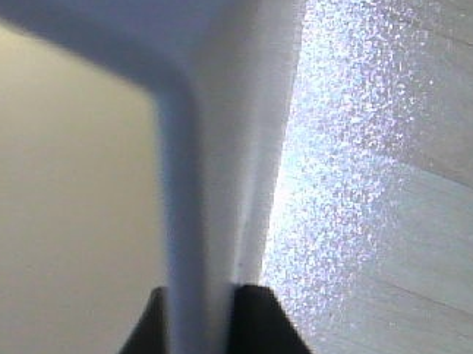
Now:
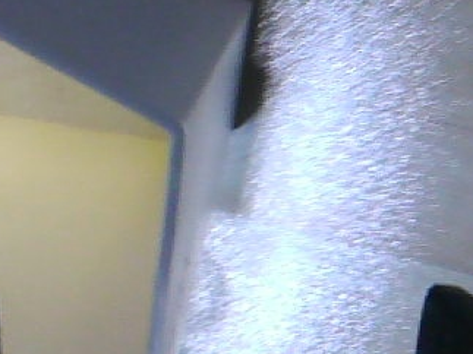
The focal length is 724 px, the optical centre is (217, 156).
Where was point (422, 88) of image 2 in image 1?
[437, 3]
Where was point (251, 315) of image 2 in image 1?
hidden
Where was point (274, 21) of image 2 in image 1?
out of view
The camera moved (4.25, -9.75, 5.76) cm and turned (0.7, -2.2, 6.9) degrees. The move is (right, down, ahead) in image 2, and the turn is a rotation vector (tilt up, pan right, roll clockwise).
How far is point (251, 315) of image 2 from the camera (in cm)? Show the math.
Match in image 1: hidden, so can't triangulate
Depth by eye ≈ 66.9 cm
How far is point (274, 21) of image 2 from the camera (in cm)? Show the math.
Match in image 1: out of view, so can't triangulate
Depth by eye ≈ 56.6 cm
